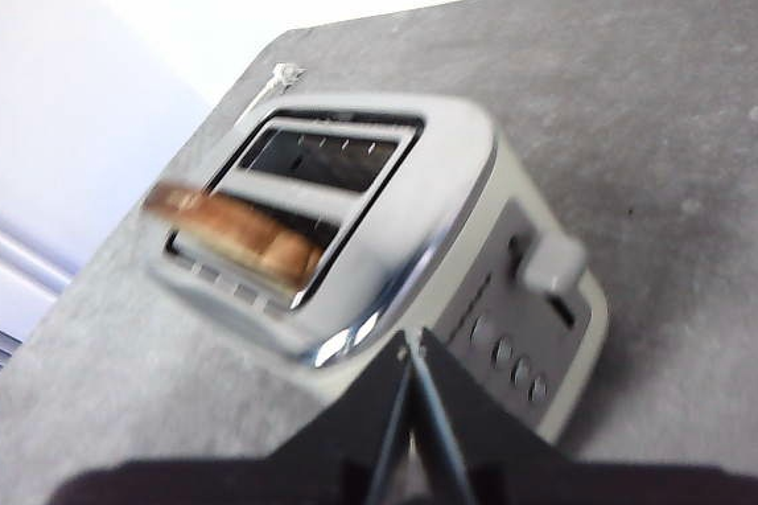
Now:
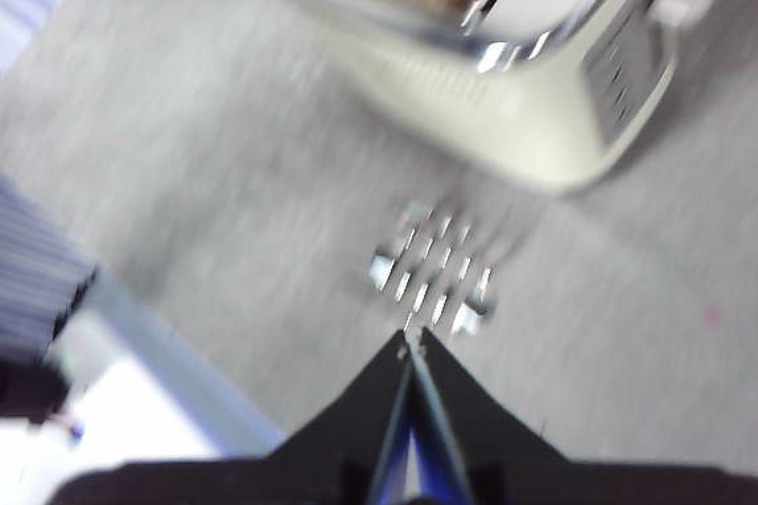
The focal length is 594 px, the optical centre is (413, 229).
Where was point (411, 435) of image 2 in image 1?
on the gripper
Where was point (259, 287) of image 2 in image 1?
out of view
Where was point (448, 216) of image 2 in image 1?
out of view
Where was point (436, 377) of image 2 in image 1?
on the gripper
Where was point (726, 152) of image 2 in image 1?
[693, 423]
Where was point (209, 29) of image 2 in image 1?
[177, 309]
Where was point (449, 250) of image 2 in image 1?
out of view
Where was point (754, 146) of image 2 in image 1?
[726, 412]
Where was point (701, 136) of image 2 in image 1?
[659, 402]
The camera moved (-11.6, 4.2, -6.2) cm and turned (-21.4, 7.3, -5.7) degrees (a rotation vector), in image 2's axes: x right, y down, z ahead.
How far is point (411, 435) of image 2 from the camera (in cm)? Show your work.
Same point in image 1: it moves with the camera, so can't triangulate
Depth ≈ 11.9 cm
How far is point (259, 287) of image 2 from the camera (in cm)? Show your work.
Same point in image 1: out of view, so can't triangulate
Depth ≈ 53.0 cm
